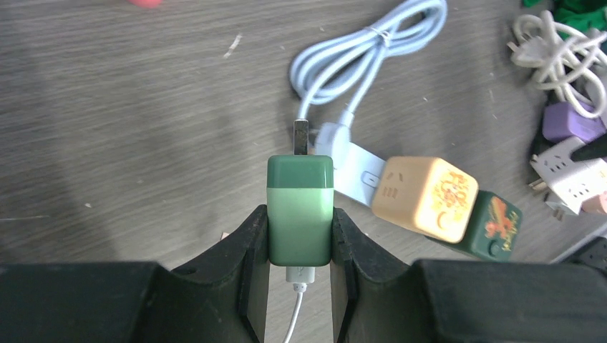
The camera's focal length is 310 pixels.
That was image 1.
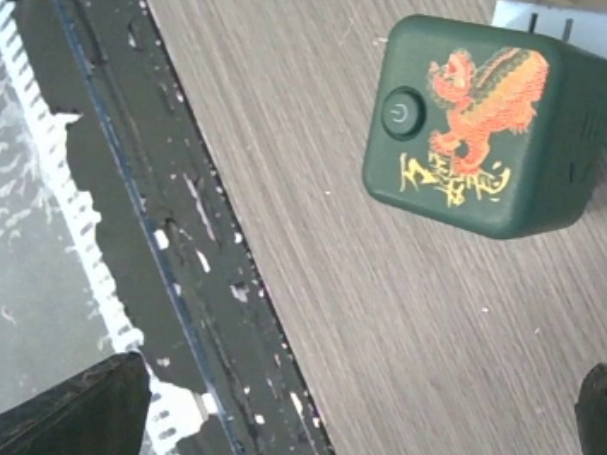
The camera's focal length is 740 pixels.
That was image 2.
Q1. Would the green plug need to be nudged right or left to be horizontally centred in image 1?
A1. left

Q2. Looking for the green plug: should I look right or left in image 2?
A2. right

